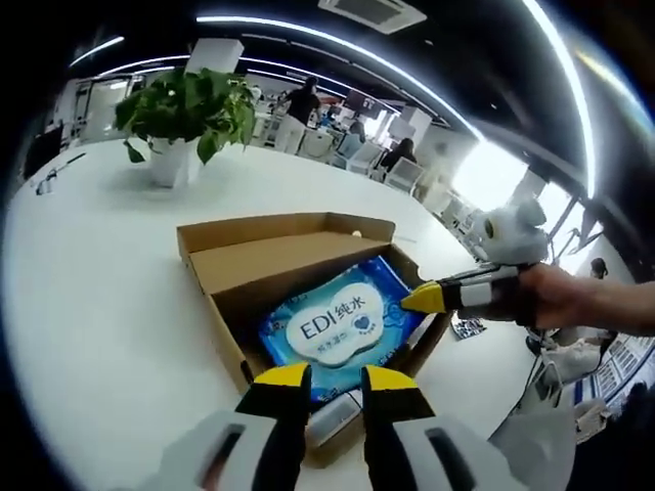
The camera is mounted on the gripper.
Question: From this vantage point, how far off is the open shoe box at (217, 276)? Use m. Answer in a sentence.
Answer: The open shoe box at (217, 276) lies at roughly 0.181 m from the camera.

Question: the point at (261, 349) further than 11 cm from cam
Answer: yes

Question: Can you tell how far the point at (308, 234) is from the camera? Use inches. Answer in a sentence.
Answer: The depth of the point at (308, 234) is 15.5 in.

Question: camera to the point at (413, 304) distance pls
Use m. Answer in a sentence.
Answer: Measured from the camera, the point at (413, 304) is 0.212 m away.

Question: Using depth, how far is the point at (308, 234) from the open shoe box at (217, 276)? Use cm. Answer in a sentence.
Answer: The distance of the point at (308, 234) from the open shoe box at (217, 276) is about 23.1 cm.

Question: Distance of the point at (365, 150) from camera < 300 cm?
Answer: yes

